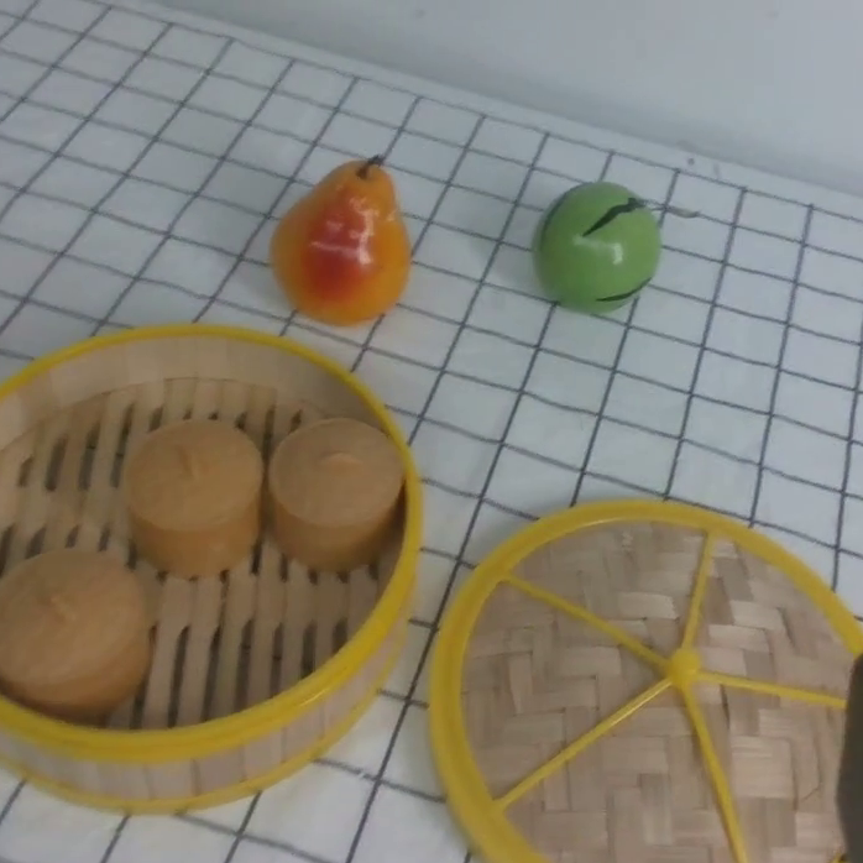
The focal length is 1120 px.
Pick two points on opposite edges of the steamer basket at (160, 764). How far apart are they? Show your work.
Actual size ≈ 23.5 cm
Edges: (73, 347), (274, 782)
Size in pixels = √((274 − 73)² + (782 − 347)²) = 479 px
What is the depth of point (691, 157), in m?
0.803
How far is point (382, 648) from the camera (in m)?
0.497
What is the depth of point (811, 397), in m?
0.671
